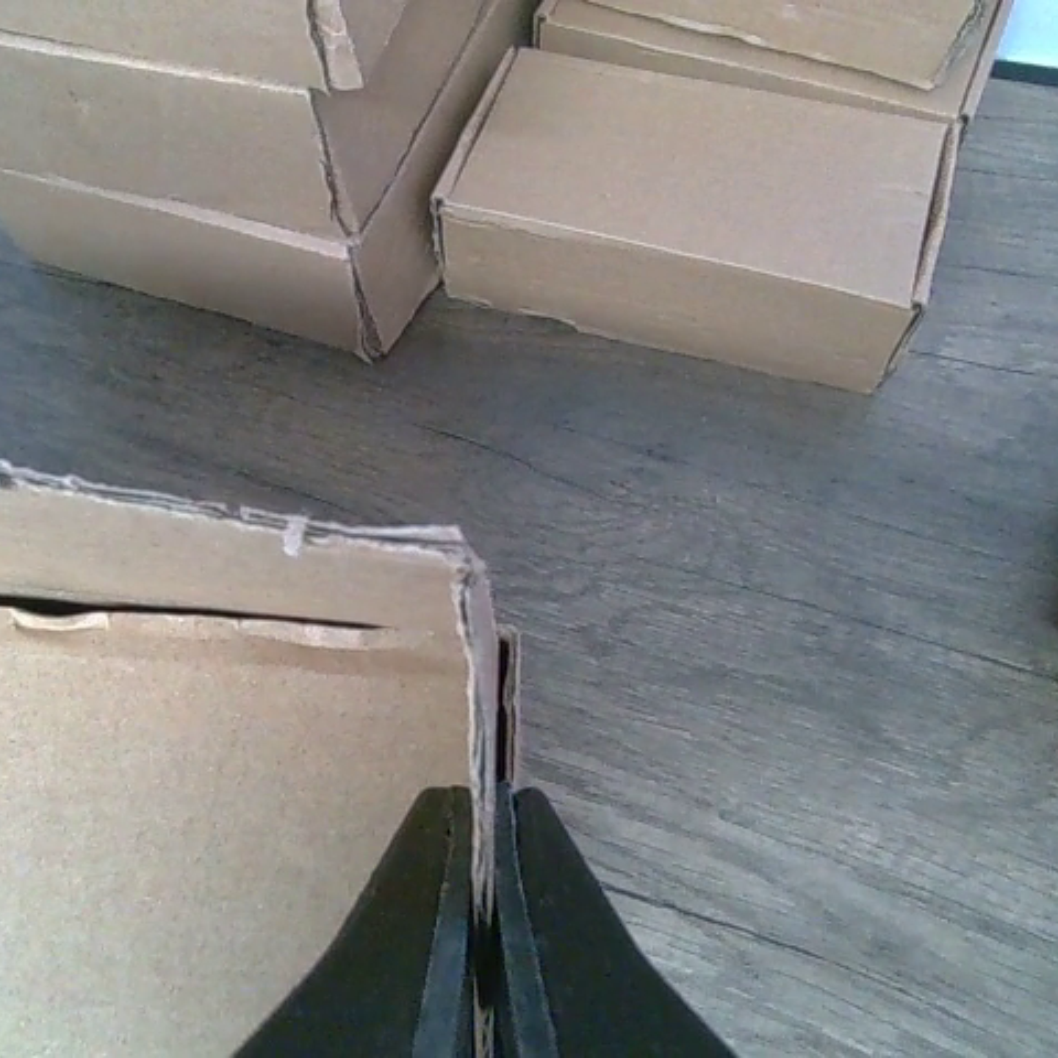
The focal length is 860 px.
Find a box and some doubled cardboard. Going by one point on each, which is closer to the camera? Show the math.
Box: pixel (721, 221), depth ~ 31.3 cm
Doubled cardboard: pixel (285, 42), depth ~ 23.9 cm
Compare the depths: 23.9 < 31.3
Closer to the camera: doubled cardboard
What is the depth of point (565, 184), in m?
0.327
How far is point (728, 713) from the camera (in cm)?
29.0
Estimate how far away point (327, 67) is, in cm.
24.4
